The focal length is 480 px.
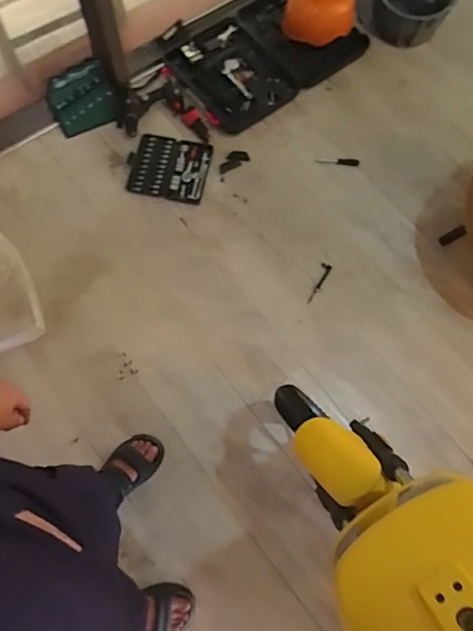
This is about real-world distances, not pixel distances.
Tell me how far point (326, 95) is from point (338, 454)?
124.3 cm

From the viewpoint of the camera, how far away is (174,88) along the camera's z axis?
1.54 m

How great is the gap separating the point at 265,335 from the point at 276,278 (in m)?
0.18

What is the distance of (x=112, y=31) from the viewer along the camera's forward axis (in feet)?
4.97

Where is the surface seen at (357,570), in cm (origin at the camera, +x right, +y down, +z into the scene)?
(16.0, 33.8, 63.3)

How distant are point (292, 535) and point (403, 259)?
853 millimetres

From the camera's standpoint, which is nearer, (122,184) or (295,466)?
(295,466)

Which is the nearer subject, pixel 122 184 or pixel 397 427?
pixel 397 427

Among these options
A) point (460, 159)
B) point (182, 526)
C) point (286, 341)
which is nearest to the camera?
point (182, 526)

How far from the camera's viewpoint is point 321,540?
118.8cm

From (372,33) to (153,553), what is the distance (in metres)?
1.78

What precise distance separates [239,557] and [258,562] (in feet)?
0.16

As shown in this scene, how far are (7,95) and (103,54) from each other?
1.144 ft

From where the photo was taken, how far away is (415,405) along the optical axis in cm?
134.8

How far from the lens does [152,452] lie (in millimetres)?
1240

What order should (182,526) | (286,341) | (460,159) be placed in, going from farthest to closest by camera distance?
(460,159), (286,341), (182,526)

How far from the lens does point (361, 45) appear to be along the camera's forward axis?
5.417 ft

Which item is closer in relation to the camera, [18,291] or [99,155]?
[18,291]

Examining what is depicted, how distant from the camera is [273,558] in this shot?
118.8 cm

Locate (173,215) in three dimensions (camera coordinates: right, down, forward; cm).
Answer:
(-19.5, -31.0, 147.4)

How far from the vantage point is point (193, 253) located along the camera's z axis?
1.45m

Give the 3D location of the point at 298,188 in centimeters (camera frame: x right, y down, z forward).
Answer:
(19.9, -40.3, 151.6)

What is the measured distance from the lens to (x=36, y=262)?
1370 millimetres
